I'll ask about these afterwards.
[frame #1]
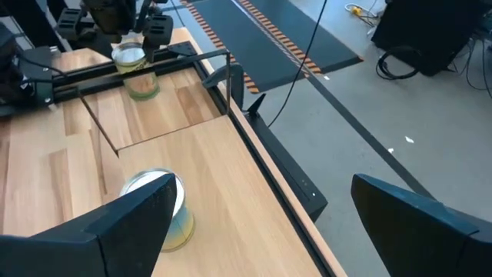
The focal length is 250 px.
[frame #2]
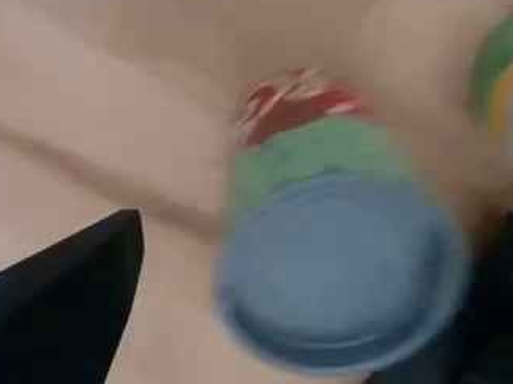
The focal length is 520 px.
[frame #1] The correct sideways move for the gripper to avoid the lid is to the right.
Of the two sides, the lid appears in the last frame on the right.
